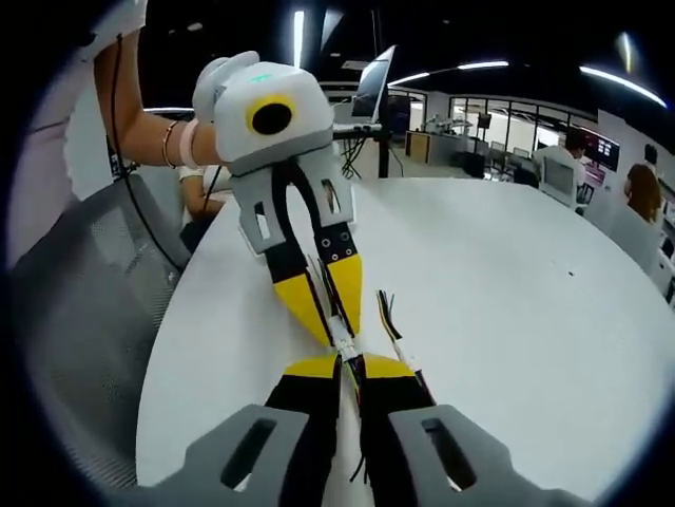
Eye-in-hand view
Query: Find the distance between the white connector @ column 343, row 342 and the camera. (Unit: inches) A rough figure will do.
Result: 5 in.
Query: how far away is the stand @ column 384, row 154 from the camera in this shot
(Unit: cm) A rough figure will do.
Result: Roughly 72 cm.
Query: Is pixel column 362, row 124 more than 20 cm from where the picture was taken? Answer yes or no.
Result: yes
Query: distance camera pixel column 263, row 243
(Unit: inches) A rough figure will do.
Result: 5 in.
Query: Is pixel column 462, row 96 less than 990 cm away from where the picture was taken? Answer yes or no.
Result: yes
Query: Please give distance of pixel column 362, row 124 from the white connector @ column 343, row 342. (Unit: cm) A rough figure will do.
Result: Looks like 55 cm.
